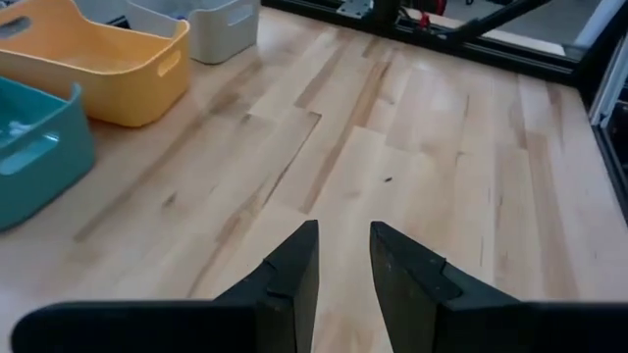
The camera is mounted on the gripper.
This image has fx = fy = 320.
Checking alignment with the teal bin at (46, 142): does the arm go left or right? Pretty sure it's left.
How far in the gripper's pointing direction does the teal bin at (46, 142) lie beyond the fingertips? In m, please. Approx. 0.160m.
